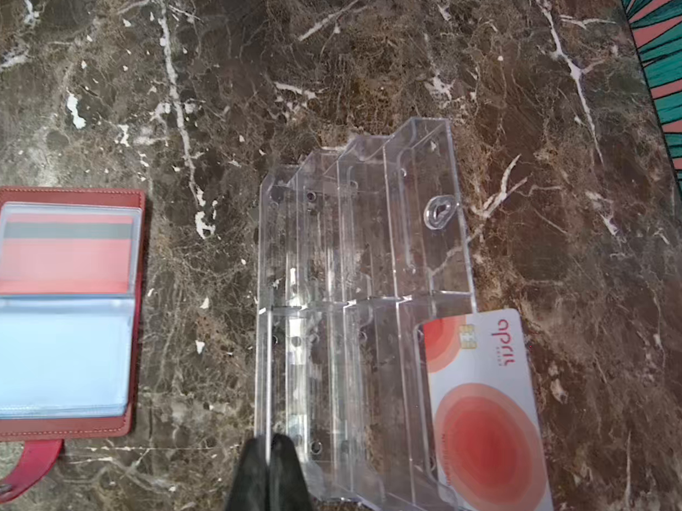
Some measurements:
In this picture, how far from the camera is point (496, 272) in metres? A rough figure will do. 0.35 m
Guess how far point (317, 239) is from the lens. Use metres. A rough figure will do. 0.30 m
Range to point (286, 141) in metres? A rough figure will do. 0.31 m
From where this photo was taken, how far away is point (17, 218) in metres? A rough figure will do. 0.22 m
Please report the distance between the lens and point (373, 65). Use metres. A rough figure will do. 0.36 m
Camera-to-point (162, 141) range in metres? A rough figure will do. 0.28 m
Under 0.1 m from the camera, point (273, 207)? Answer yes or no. no
